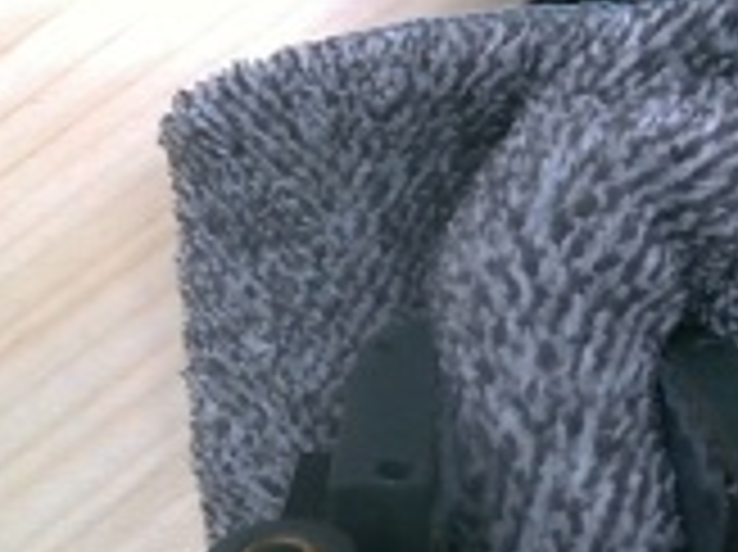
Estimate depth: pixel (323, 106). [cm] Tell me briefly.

The camera sees pixel (323, 106) at a depth of 10.2 cm.

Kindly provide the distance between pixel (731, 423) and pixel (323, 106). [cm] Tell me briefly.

The direct distance between pixel (731, 423) and pixel (323, 106) works out to 5.3 cm.

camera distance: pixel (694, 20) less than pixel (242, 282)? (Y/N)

Y

